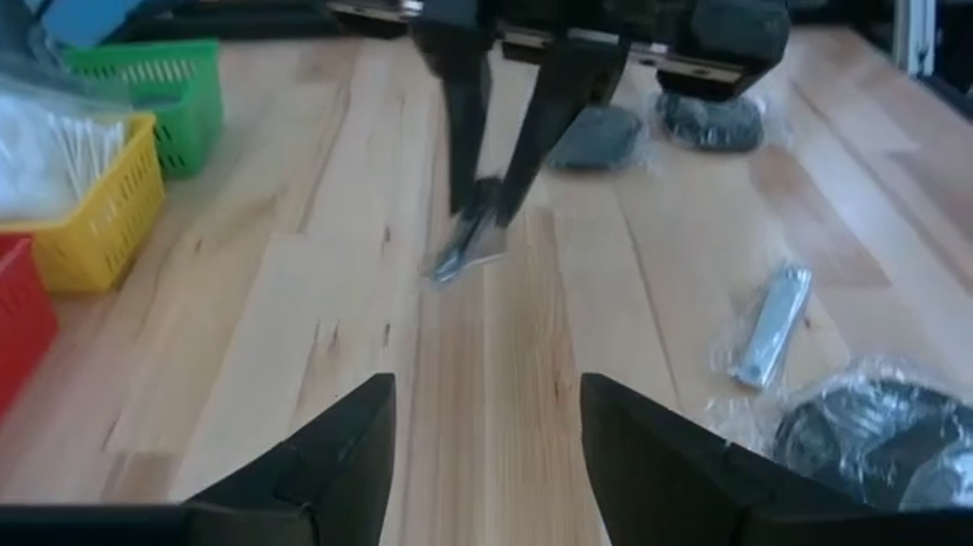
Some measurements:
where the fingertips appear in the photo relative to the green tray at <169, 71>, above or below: Below
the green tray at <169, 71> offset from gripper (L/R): Left 23.0 centimetres
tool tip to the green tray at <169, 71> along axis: 35.7 centimetres
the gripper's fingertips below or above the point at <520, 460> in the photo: Above
